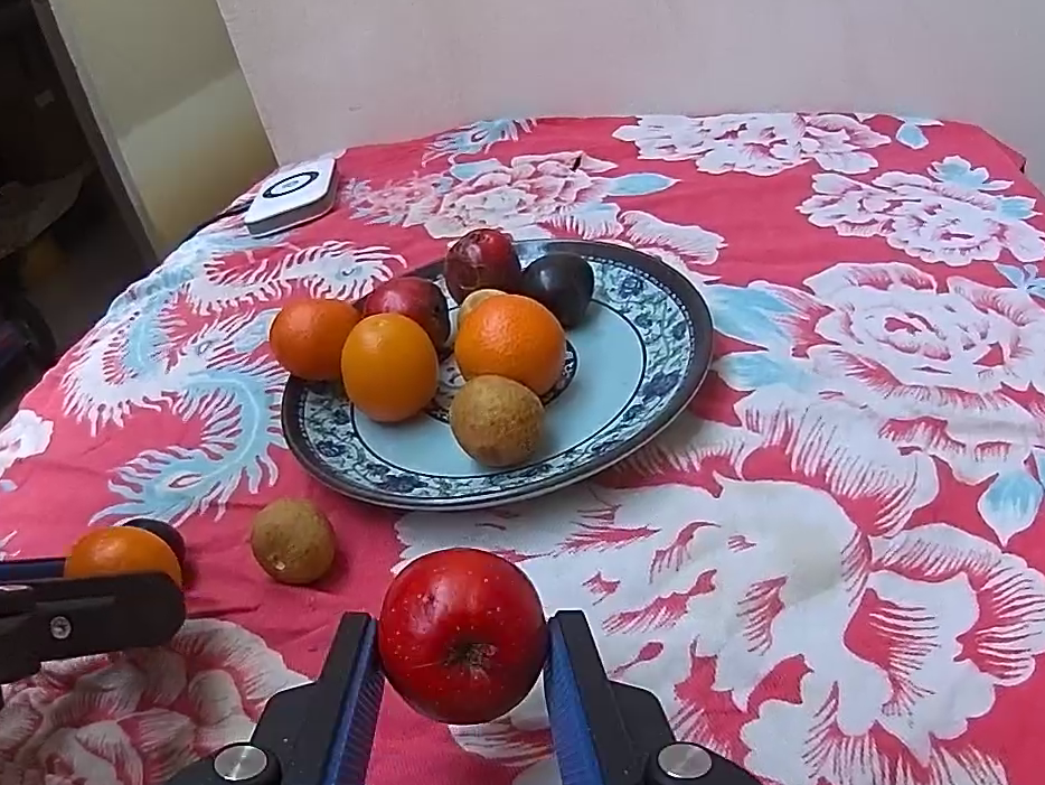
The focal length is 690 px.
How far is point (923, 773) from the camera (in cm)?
10.7
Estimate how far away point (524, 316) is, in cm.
20.3
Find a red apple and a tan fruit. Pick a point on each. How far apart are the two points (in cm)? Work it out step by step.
Red apple: at (462, 624), depth ~ 10.6 cm
Tan fruit: at (499, 417), depth ~ 18.5 cm
Gap in the image plane ~ 3.8 cm
Depth gap = 18.5 - 10.6 = 7.9 cm
Total distance = sqrt(gap in the image plane**2 + depth gap**2) = sqrt(3.8**2 + 7.9**2) = 8.8 cm
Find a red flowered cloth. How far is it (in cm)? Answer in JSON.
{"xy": [947, 543], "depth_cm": 14.3}
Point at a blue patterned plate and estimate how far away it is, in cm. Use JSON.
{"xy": [642, 336], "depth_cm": 23.0}
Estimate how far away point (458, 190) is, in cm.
38.7
